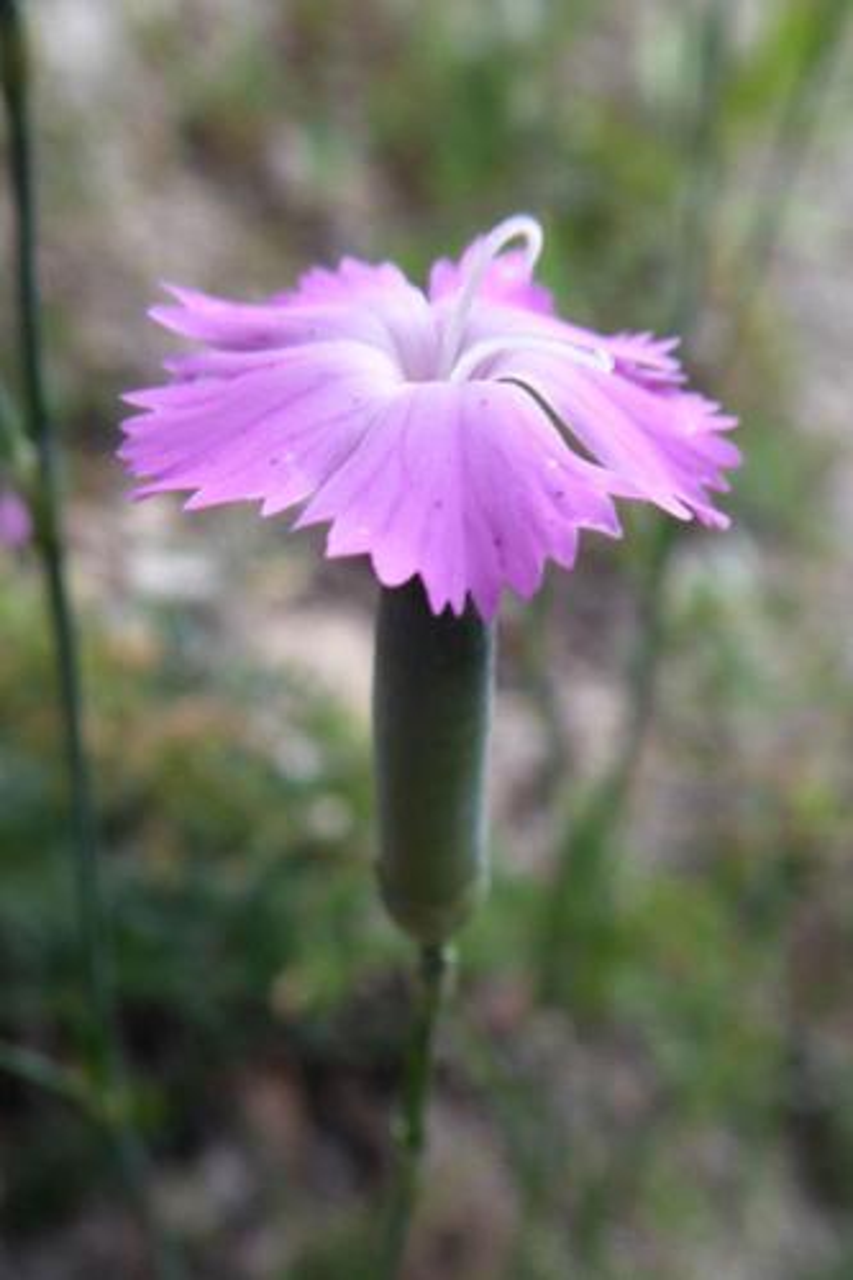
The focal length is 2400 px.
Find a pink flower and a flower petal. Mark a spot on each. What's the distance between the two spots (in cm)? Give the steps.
Pink flower: pixel (429, 421), depth ~ 10.1 cm
Flower petal: pixel (462, 495), depth ~ 9.9 cm
Difference across the image ~ 0.4 cm
Depth difference = 10.1 - 9.9 = 0.2 cm
Straight-line distance = sqrt(difference across the image**2 + depth difference**2) = sqrt(0.4**2 + 0.2**2) = 0.4 cm
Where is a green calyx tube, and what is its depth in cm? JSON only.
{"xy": [431, 761], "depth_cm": 10.7}
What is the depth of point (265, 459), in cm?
10.1
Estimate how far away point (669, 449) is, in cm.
10.8
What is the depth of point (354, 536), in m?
0.097
